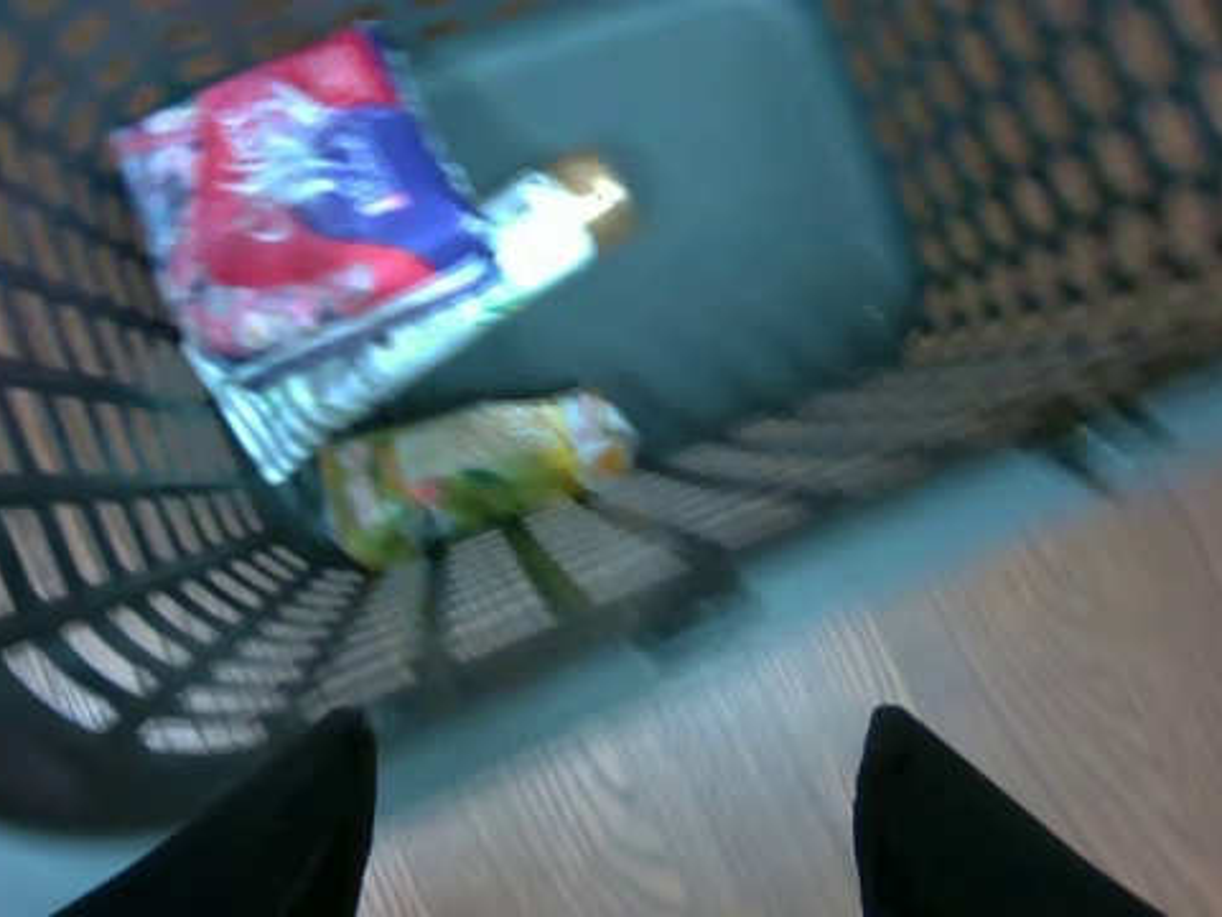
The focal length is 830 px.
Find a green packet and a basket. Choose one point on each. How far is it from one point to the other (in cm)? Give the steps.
Green packet: pixel (431, 480), depth ~ 34.8 cm
Basket: pixel (1075, 189), depth ~ 33.4 cm
Gap in the image plane ~ 29.0 cm
Depth gap = 34.8 - 33.4 = 1.4 cm
Straight-line distance = sqrt(gap in the image plane**2 + depth gap**2) = sqrt(29.0**2 + 1.4**2) = 29.0 cm
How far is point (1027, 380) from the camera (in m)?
0.278
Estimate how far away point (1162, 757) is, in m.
0.488
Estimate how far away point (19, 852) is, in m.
0.144
